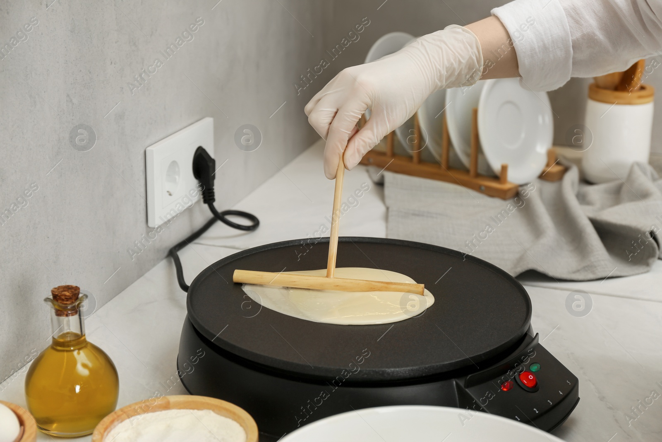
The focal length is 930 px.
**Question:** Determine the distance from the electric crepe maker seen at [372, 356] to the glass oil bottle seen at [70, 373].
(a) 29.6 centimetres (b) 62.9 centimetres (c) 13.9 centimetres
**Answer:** (a) 29.6 centimetres

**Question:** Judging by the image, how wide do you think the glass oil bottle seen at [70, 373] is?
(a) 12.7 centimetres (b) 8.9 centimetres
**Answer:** (b) 8.9 centimetres

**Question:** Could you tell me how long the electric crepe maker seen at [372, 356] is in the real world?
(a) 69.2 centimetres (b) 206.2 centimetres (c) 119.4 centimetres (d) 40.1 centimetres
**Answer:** (d) 40.1 centimetres

